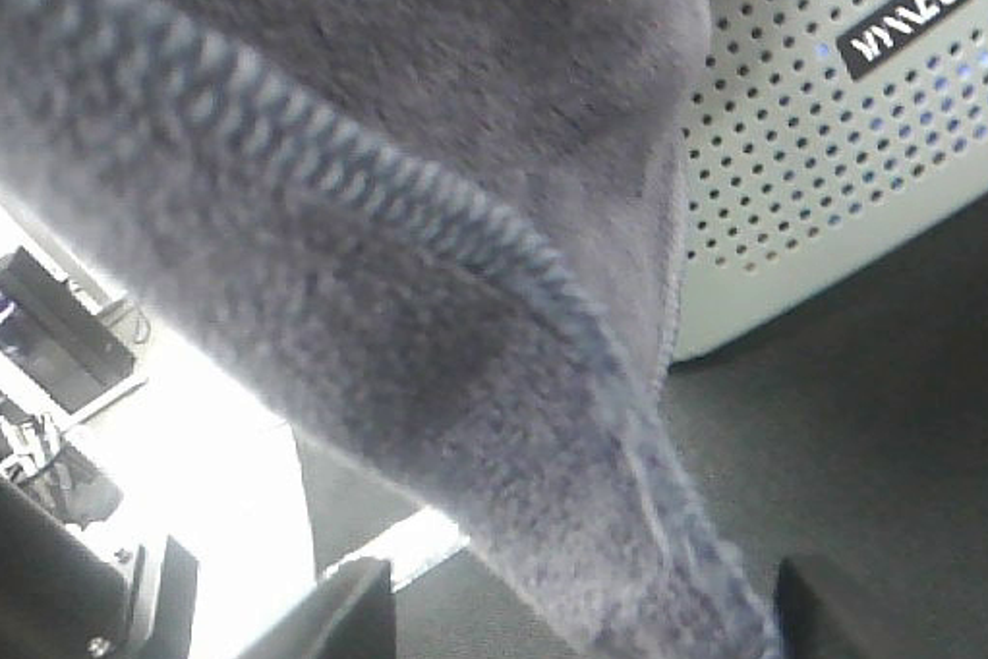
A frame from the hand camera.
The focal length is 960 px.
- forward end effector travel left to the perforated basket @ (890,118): 313 mm
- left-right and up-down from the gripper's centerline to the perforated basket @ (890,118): 136 mm to the right, 27 mm up
